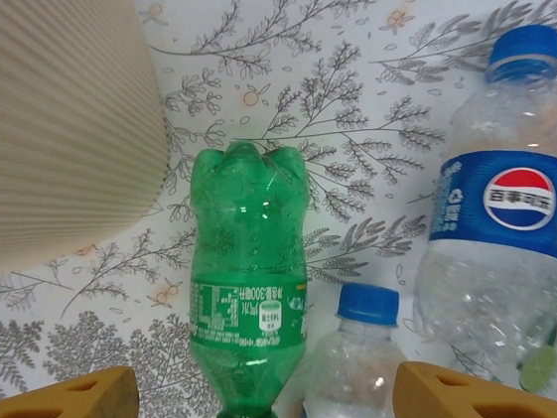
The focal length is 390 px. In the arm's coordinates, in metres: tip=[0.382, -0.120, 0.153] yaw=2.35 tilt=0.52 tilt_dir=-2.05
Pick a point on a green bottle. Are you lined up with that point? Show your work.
Green bottle: at (247, 298)
Going straight down, the gripper lands at: (301, 320)
Error right in the image: about -0.023 m
Error up in the image: about 0.013 m
Image right, in the arm's axes = (cos(yaw), sin(yaw)) = (cos(2.35), sin(2.35)) = (-0.703, 0.711)
Image up, in the arm's axes = (-sin(yaw), cos(yaw)) = (-0.711, -0.703)
Move = error right * image right + error up * image up = -0.023 * (-0.703, 0.711) + 0.013 * (-0.711, -0.703) = (0.007, -0.025) m
Target = tip + move = (0.382, -0.120) + (0.007, -0.025) = (0.389, -0.145) m
Distance to move = sqrt(0.007^2 + (-0.025)^2) = 0.026 m
Lined up (within 0.02 m)? 0.026 >= 0.02, so no
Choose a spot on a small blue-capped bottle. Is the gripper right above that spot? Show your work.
Small blue-capped bottle: at (351, 387)
Going straight down, the gripper lands at: (301, 320)
Error right in the image: about 0.024 m
Error up in the image: about -0.032 m
Image right, in the arm's axes = (cos(yaw), sin(yaw)) = (cos(2.35), sin(2.35)) = (-0.703, 0.711)
Image up, in the arm's axes = (-sin(yaw), cos(yaw)) = (-0.711, -0.703)
Move = error right * image right + error up * image up = 0.024 * (-0.703, 0.711) + (-0.032) * (-0.711, -0.703) = (0.006, 0.040) m
Target = tip + move = (0.382, -0.120) + (0.006, 0.040) = (0.388, -0.080) m
Distance to move = sqrt(0.006^2 + 0.040^2) = 0.040 m
Lined up (within 0.02 m)? 0.040 >= 0.02, so no
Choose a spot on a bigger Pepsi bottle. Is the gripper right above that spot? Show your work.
Bigger Pepsi bottle: at (505, 209)
Going straight down, the gripper lands at: (301, 320)
Error right in the image: about 0.087 m
Error up in the image: about 0.050 m
Image right, in the arm's axes = (cos(yaw), sin(yaw)) = (cos(2.35), sin(2.35)) = (-0.703, 0.711)
Image up, in the arm's axes = (-sin(yaw), cos(yaw)) = (-0.711, -0.703)
Move = error right * image right + error up * image up = 0.087 * (-0.703, 0.711) + 0.050 * (-0.711, -0.703) = (-0.097, 0.027) m
Target = tip + move = (0.382, -0.120) + (-0.097, 0.027) = (0.285, -0.093) m
Distance to move = sqrt((-0.097)^2 + 0.027^2) = 0.101 m
Lined up (within 0.02 m)? 0.101 >= 0.02, so no
